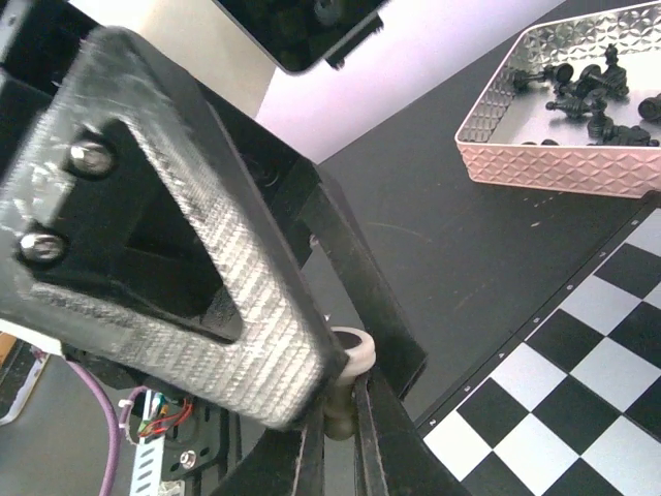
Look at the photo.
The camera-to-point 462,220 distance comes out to 372 millimetres.
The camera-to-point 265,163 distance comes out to 129 millimetres.
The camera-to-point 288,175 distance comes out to 136 millimetres.
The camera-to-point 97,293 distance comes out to 79 millimetres.
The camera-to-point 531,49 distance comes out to 420 millimetres.
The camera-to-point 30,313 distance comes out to 78 millimetres.
